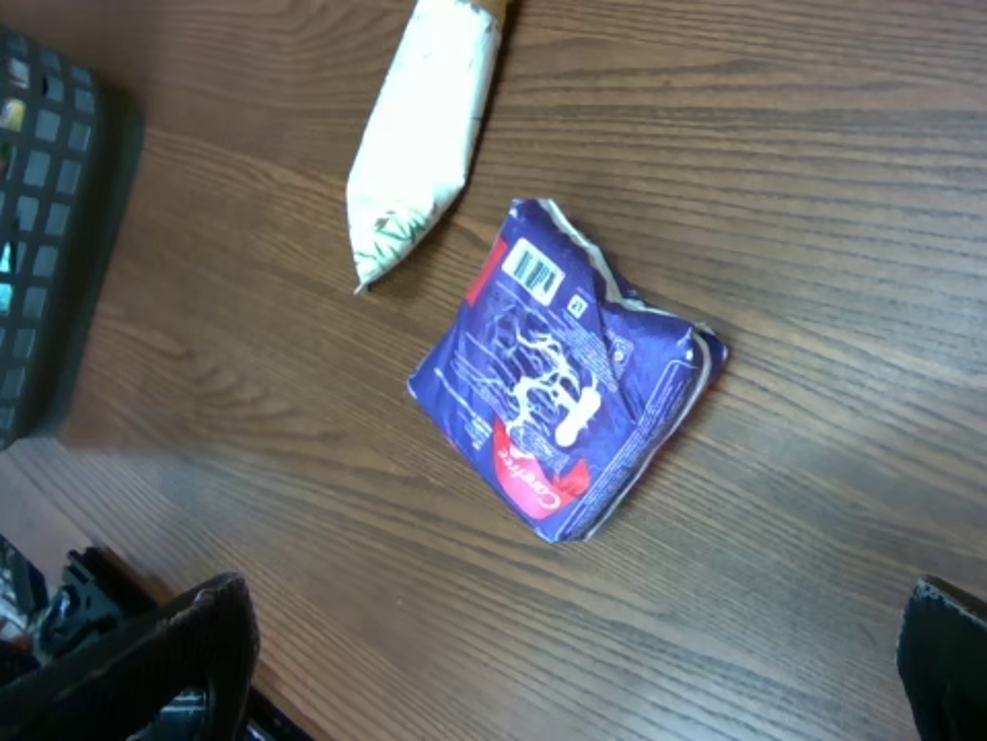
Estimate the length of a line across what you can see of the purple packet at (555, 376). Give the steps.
Physical size ≈ 12.1 cm
Edge pixels: (465, 303), (653, 456)
Size in the image = √((653 − 465)² + (456 − 303)²) = 242 px
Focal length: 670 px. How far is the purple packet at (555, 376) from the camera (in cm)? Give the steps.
Distance from the camera = focal length × physical size ÷ size in the image = 670 × 12.1 ÷ 242 = 33.5 cm
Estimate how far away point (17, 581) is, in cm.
219.1
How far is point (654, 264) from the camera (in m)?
0.36
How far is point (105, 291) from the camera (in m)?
0.59
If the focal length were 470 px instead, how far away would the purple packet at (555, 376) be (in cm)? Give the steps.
Distance from the camera = focal length × physical size ÷ size in the image = 470 × 12.1 ÷ 242 = 23.5 cm
